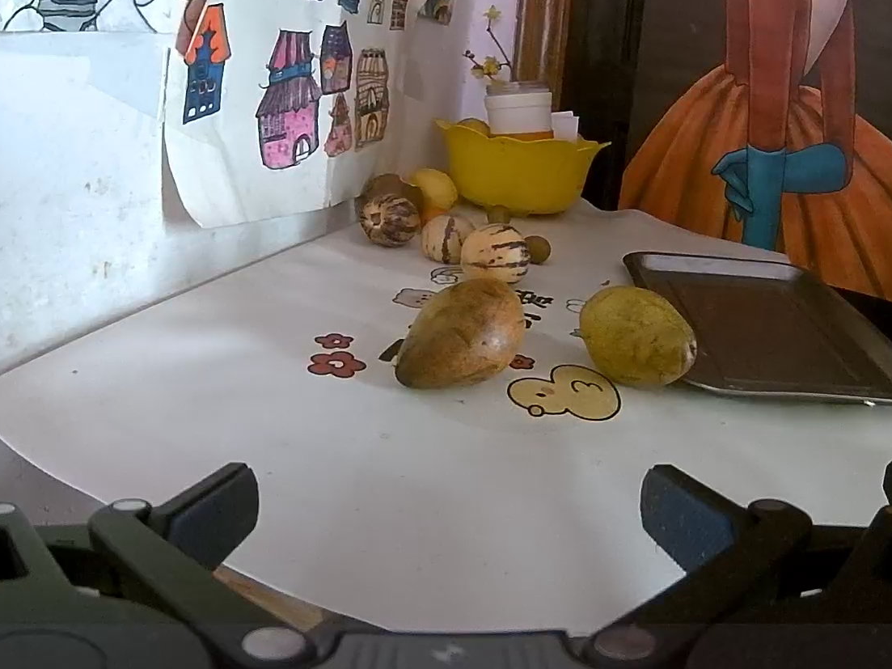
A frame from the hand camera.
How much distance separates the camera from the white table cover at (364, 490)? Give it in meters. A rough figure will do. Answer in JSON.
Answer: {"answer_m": 0.23}
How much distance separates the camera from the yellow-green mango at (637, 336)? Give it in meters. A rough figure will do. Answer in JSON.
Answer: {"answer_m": 0.31}
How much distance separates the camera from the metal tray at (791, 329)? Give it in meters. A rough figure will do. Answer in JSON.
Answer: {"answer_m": 0.44}
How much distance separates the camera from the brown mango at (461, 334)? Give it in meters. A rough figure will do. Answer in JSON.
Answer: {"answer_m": 0.29}
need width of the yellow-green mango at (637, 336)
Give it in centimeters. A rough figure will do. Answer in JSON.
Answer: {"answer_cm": 6}
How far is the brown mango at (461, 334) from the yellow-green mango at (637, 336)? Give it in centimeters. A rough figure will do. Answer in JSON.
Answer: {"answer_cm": 10}
